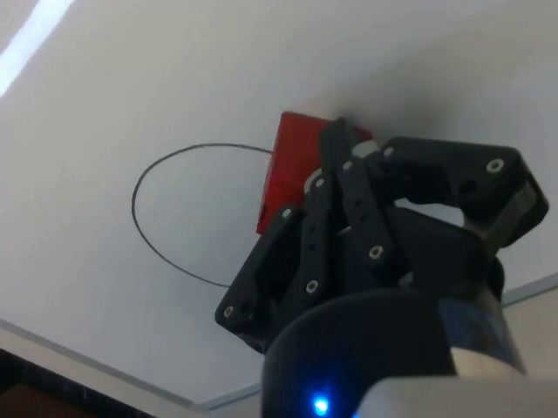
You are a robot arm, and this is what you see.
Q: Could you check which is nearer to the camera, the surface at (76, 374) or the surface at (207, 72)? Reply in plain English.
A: Of the surface at (76, 374) and the surface at (207, 72), nearest the camera position is the surface at (207, 72).
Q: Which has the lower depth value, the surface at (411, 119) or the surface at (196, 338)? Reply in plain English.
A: Between the surface at (411, 119) and the surface at (196, 338), the one more in the foreground is the surface at (411, 119).
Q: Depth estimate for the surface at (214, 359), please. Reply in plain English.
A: Along the camera's viewing axis, the surface at (214, 359) is 20.7 in out.
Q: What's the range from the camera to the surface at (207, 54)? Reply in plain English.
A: Relative to the camera, the surface at (207, 54) sits at a depth of 10.5 in.
